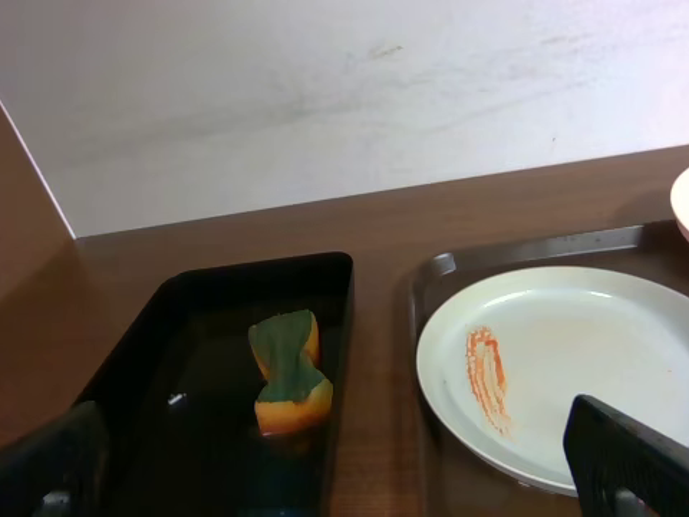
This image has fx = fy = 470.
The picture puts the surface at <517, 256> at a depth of 16.5 in.
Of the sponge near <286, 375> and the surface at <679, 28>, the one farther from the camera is the surface at <679, 28>.
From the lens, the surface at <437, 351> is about 12.8 in away.
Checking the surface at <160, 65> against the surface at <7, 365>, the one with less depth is the surface at <7, 365>.
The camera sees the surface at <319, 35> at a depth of 21.0 in.
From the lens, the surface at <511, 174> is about 22.8 in away.
